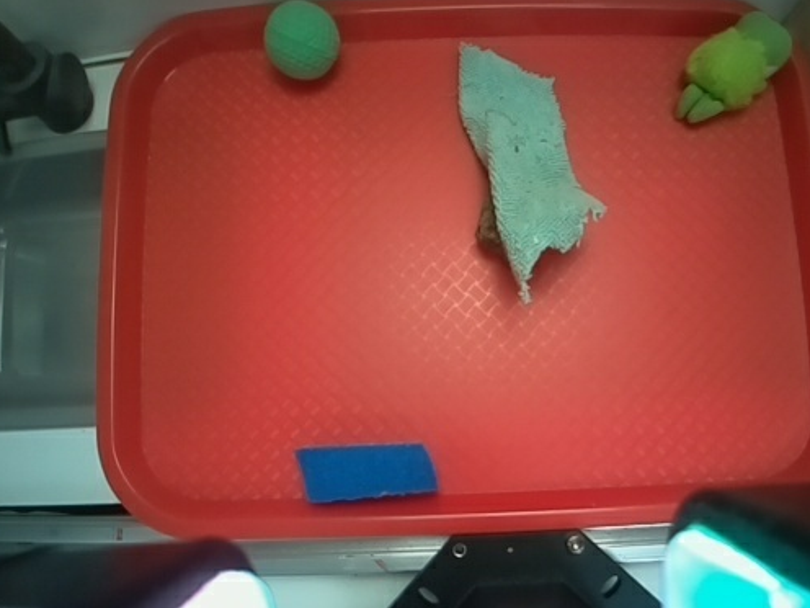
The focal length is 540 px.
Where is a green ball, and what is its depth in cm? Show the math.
Location: (302, 41)
Endpoints: (265, 40), (340, 40)
Size in the image = 340 - 265 = 75 px
True size ≈ 4.1 cm
Distance = focal length × true size / size in the image = 540 × 4.1 / 75 = 29.5 cm
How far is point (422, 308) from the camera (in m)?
0.293
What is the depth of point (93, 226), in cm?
30.2
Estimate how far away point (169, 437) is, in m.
0.284
